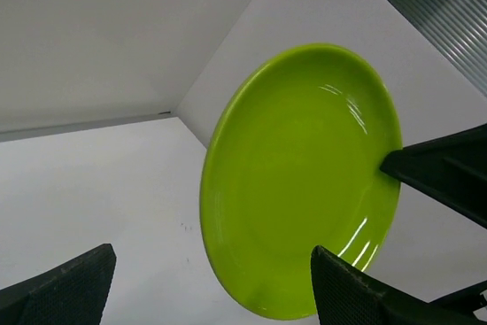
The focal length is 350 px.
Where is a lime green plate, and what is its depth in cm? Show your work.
Position in the image: (293, 183)
Edges: (294, 317), (305, 45)
Size in the image = sqrt((305 - 294)**2 + (317 - 45)**2) = 272 px
Physical size ~ 14.1 cm
Distance = focal length * physical size / size in the image = 350 * 14.1 / 272 = 18.1 cm
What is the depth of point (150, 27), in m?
0.664
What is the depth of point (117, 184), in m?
0.702
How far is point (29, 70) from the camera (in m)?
0.550
